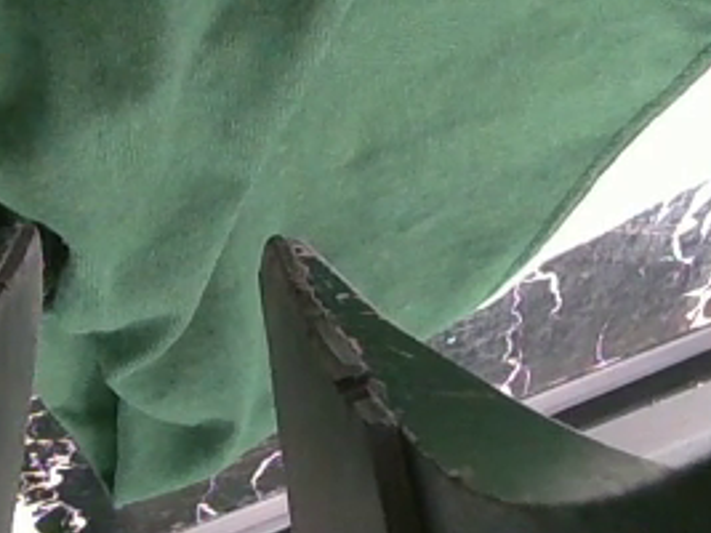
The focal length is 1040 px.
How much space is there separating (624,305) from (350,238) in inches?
5.66

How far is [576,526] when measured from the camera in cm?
4.7

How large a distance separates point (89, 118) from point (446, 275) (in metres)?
0.130

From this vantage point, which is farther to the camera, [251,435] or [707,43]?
[251,435]

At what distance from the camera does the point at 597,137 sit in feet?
0.884

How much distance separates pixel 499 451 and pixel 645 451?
0.394 m

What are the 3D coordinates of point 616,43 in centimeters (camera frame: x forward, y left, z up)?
(24.3, -5.8, 5.1)

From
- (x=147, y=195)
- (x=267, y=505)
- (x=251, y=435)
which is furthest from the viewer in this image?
(x=267, y=505)

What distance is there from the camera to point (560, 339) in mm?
367

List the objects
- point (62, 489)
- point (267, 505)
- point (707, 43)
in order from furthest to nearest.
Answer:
point (267, 505)
point (62, 489)
point (707, 43)

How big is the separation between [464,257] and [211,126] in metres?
0.104

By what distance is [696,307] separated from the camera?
394mm

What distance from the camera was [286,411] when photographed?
0.412 ft

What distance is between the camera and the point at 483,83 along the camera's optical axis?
238 millimetres

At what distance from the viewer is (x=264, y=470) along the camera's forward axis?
343 mm

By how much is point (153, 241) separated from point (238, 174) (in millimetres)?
22

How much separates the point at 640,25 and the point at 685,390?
0.768 feet

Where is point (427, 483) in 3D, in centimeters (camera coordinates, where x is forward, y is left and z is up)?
(6.9, -0.4, -1.3)

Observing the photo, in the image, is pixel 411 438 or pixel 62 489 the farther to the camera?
pixel 62 489

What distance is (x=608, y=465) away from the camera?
0.250 ft

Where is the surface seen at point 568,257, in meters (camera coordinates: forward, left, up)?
(0.331, -0.062, 0.004)

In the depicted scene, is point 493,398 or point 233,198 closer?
point 493,398

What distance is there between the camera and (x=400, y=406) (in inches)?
3.54
